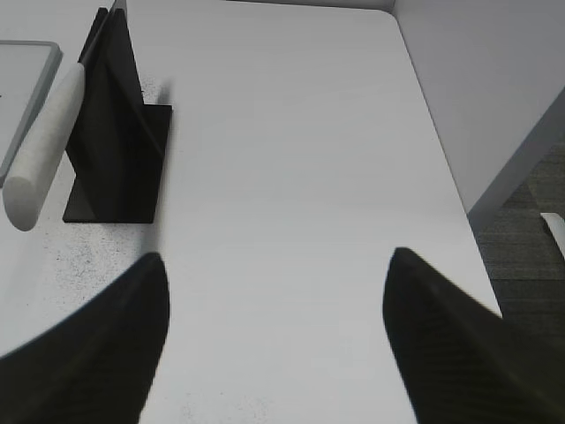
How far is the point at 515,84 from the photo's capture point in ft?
1.211

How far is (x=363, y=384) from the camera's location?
0.330 meters

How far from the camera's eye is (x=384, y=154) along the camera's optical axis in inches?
18.75

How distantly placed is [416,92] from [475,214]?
18.6 cm

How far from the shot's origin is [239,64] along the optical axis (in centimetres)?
55.0

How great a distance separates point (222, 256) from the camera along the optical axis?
0.384 m

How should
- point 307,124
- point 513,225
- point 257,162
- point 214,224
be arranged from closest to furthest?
1. point 214,224
2. point 257,162
3. point 307,124
4. point 513,225

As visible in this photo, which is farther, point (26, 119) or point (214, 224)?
point (26, 119)

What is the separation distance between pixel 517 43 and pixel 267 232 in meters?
0.268

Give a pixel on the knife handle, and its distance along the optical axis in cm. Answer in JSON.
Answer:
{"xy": [44, 150], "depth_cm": 25.0}

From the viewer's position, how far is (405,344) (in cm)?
10.6

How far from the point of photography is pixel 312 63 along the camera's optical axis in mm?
564

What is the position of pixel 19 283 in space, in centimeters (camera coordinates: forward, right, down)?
(35.3, -21.4, 7.1)

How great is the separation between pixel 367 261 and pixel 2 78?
1.461 feet

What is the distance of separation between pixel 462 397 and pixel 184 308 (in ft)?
0.992

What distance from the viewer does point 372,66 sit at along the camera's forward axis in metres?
0.569

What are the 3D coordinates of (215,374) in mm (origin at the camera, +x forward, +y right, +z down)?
(324, -51, 134)
